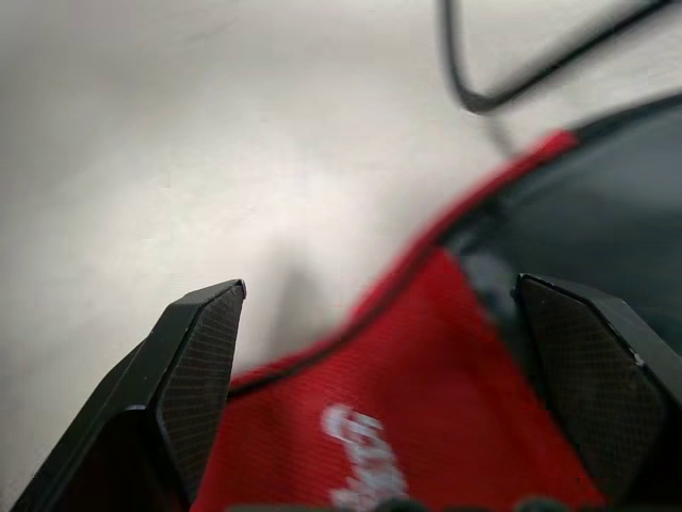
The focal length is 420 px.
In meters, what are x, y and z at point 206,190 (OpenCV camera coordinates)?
(-0.048, -0.025, 0.157)

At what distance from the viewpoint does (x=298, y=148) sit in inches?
6.34

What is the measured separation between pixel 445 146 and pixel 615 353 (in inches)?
3.96

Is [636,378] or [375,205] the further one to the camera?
[375,205]

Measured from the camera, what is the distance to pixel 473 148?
14.9 cm

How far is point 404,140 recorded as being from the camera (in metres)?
0.157

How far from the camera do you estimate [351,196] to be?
0.148 m

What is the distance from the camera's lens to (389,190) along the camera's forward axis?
147 millimetres

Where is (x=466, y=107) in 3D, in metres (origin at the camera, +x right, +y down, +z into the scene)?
(0.049, -0.056, 0.157)

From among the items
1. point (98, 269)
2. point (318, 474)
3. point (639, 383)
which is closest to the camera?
point (639, 383)

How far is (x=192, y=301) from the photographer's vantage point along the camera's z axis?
0.267 ft

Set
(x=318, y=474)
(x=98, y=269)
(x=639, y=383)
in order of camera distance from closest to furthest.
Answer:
(x=639, y=383) < (x=318, y=474) < (x=98, y=269)

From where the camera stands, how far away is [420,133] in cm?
15.7

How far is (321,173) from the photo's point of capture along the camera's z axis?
155 millimetres

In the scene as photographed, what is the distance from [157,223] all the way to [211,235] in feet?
0.073

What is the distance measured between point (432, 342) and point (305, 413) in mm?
38

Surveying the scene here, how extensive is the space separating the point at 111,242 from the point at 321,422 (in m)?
0.100

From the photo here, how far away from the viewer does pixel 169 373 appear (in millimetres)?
63

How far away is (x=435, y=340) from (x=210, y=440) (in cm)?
6.1

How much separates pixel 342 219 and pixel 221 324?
0.068m

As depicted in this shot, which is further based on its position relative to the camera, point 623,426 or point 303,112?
point 303,112

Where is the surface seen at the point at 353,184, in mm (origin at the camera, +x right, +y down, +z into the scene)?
(6, -26, 151)
